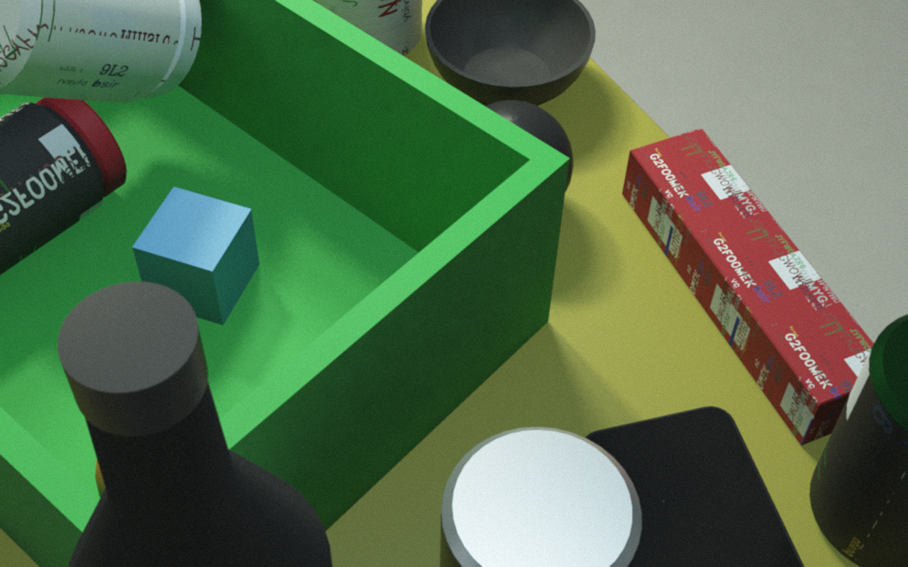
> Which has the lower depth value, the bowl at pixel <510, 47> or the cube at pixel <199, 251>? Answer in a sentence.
Of the bowl at pixel <510, 47> and the cube at pixel <199, 251>, the one in front from the camera's view is the cube.
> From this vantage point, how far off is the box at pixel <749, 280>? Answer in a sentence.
The box at pixel <749, 280> appears at a camera distance of 24.9 inches.
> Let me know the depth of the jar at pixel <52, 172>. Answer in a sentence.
The jar at pixel <52, 172> has a depth from the camera of 25.2 inches.
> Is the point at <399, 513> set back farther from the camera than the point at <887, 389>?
Yep.
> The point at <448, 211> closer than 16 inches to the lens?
Nope.
